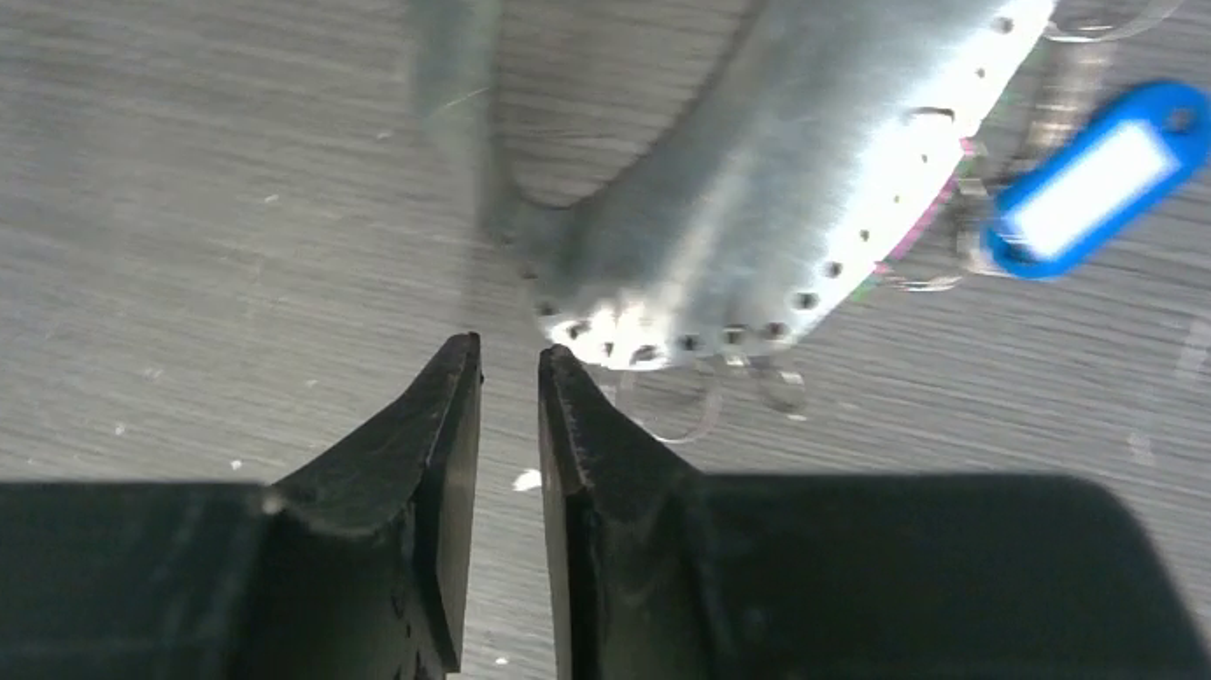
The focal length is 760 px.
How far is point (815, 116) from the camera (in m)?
0.159
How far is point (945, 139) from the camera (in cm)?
15.7
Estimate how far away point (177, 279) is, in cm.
19.2
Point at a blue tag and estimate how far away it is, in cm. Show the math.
Location: (1141, 146)
Edges: (1071, 141), (1134, 219)
Size in the image = √((1134 − 1071)² + (219 − 141)²) = 100 px
Real size ≈ 2.1 cm
Distance from the camera = focal length × real size / size in the image = 760 × 2.1 / 100 = 16.0 cm
